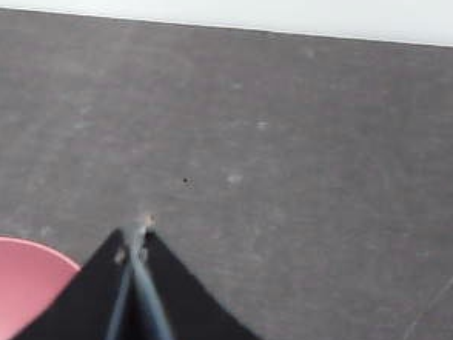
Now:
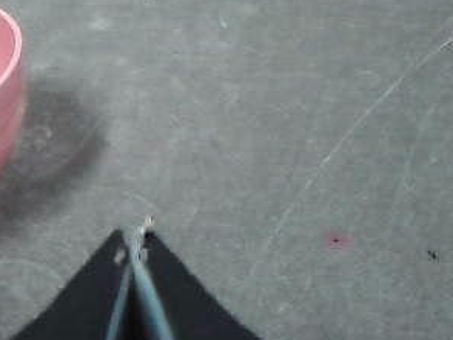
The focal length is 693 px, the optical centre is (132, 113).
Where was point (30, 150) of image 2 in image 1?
out of view
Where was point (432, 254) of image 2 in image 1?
out of view
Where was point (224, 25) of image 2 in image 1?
[257, 233]
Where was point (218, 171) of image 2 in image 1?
out of view
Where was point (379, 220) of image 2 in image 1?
out of view
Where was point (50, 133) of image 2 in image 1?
out of view
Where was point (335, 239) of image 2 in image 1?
out of view
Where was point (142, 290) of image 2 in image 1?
on the gripper
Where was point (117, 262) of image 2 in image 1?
on the gripper
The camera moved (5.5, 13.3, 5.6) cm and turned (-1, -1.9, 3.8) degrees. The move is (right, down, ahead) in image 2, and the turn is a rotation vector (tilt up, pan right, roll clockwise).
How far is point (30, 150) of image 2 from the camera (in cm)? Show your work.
Same point in image 1: out of view, so can't triangulate
Depth: about 36.5 cm
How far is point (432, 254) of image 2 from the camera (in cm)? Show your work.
Same point in image 1: out of view, so can't triangulate
Depth: about 28.0 cm
